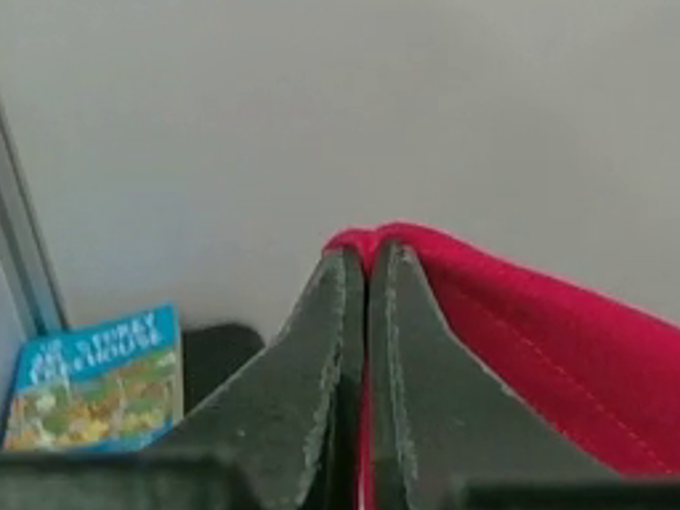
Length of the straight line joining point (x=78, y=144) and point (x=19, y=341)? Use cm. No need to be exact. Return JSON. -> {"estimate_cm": 17}
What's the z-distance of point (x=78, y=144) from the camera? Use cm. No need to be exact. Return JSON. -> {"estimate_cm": 83}
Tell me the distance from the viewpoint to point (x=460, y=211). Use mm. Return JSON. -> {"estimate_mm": 863}
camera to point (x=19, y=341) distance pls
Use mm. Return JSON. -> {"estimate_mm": 877}
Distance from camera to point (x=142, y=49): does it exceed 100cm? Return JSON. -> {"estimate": false}
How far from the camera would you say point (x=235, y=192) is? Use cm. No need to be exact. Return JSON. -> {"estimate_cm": 85}
